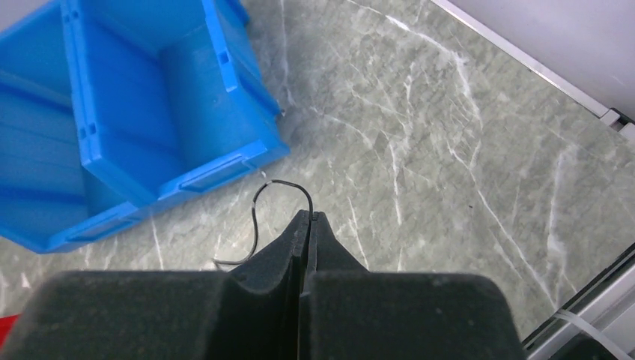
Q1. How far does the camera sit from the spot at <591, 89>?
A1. 29.3 cm

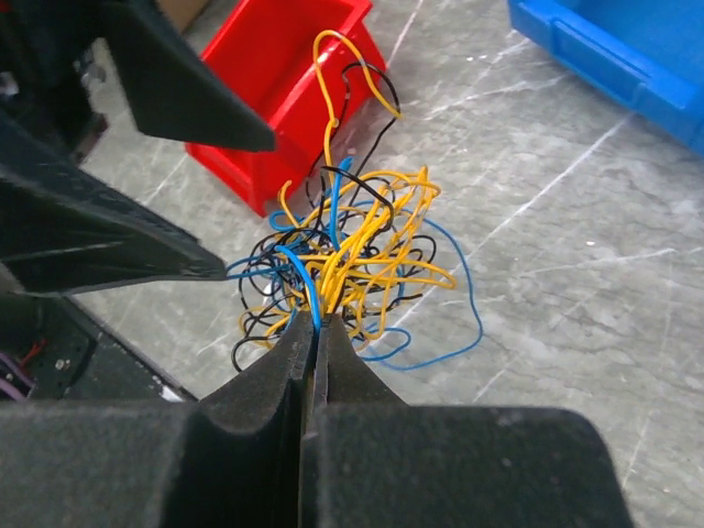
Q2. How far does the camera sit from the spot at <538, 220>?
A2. 34.2 cm

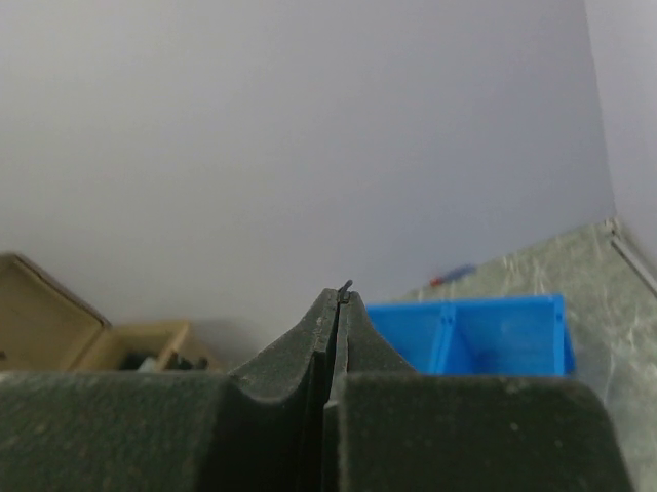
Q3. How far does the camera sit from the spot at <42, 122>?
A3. 66.8 cm

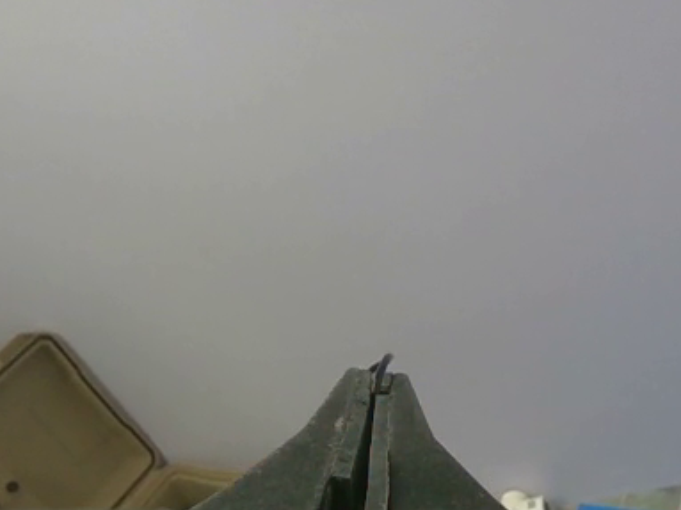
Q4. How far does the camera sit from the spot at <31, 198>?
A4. 83.2 cm

